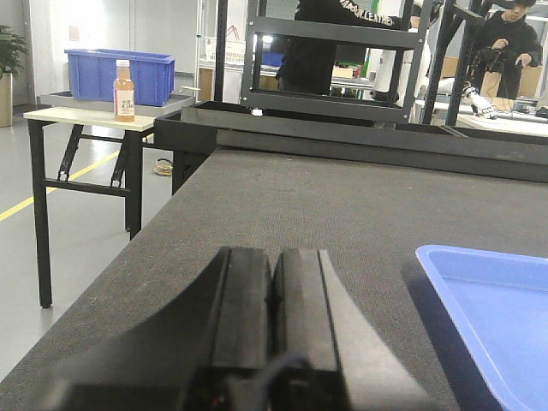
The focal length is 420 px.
What depth would a depth sensor at the camera report for the surface at (239, 193)?
[a] 68.7 centimetres
[b] 47.7 centimetres
[c] 98.9 centimetres
[d] 33.2 centimetres
a
What's the camera depth reading for the surface at (412, 170)?
[a] 64.1 centimetres
[b] 93.9 centimetres
b
How far is the surface at (433, 160) from where the picture was taken?
[a] 96.4 centimetres
[b] 181.6 centimetres
[c] 51.1 centimetres
a
Next: the surface at (222, 272) or the surface at (96, 88), which is closer to the camera?
[a] the surface at (222, 272)
[b] the surface at (96, 88)
a
Quick one: depth of the surface at (233, 318)?
[a] 3.8 centimetres
[b] 1.8 centimetres
[c] 18.0 centimetres
[d] 8.3 centimetres
d
Any idea how far the surface at (222, 272) is from the surface at (96, 88)?
[a] 136.8 centimetres
[b] 62.4 centimetres
a
